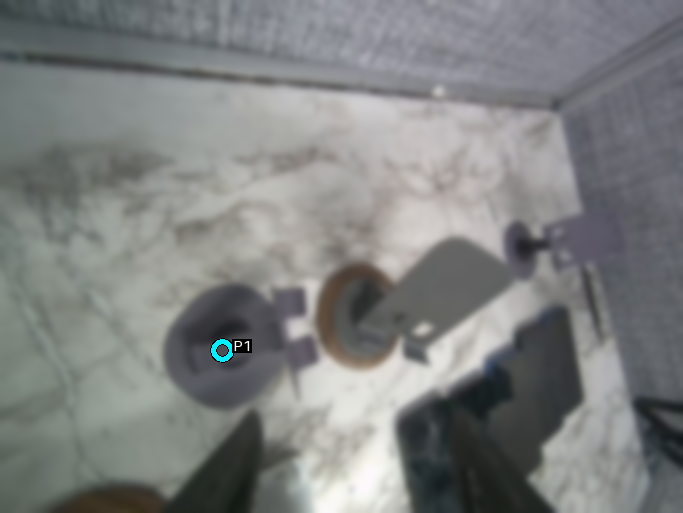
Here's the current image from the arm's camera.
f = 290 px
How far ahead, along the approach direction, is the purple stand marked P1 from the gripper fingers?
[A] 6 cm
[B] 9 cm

B

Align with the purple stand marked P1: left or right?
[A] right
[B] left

B

